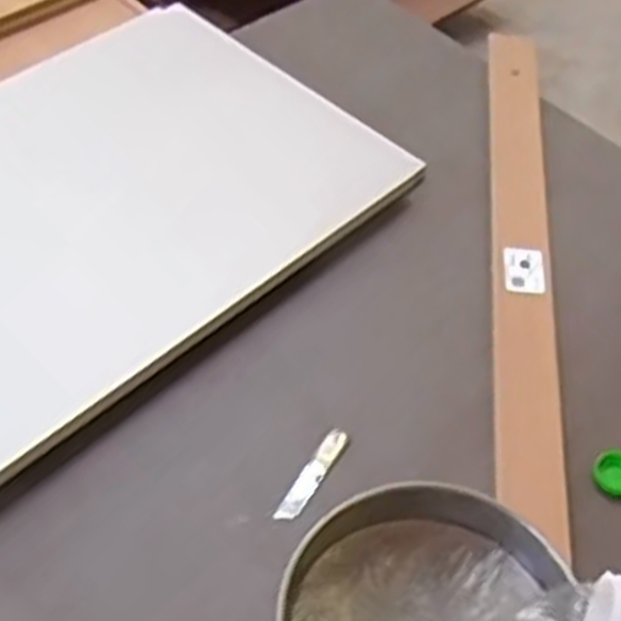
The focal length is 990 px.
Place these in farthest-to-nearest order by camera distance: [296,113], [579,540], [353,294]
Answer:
[296,113], [353,294], [579,540]

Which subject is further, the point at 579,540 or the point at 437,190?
the point at 437,190

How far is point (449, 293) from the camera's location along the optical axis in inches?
39.07

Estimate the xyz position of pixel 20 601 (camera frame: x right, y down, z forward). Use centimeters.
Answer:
(-22.1, 22.3, 76.5)

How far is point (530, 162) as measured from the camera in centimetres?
108.0

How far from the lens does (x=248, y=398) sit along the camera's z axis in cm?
90.2

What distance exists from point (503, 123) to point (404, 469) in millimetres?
455

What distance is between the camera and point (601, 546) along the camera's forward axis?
0.811 m

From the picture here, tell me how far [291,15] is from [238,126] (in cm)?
17.1

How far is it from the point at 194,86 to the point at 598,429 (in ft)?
2.017

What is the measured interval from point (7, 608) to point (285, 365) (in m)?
0.320

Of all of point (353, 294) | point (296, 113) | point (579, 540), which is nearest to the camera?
point (579, 540)

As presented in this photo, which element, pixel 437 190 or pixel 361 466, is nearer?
pixel 361 466

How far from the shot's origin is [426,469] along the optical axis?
86.5 cm

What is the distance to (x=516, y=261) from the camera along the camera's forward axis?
1.001 meters

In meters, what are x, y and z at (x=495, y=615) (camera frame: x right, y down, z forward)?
(0.102, 0.168, 0.538)

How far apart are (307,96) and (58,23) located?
724mm

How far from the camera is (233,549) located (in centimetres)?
80.6

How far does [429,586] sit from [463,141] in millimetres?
664

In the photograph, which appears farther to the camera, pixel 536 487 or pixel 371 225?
pixel 371 225

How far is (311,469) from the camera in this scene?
84.7 centimetres

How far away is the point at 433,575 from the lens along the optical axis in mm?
552

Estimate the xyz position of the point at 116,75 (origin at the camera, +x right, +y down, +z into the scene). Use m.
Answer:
(-0.226, -0.274, 1.179)
